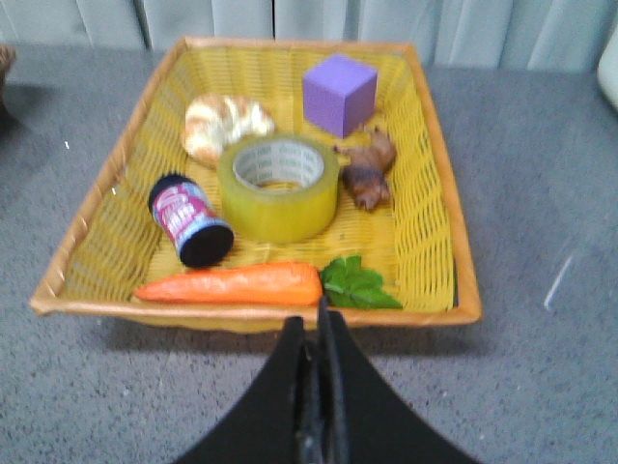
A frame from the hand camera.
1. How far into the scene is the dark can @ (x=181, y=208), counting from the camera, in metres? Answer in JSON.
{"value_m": 0.387}
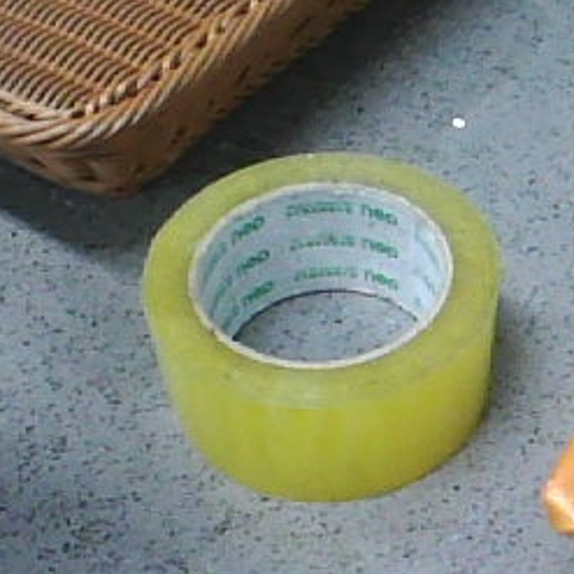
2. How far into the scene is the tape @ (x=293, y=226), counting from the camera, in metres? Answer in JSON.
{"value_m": 0.391}
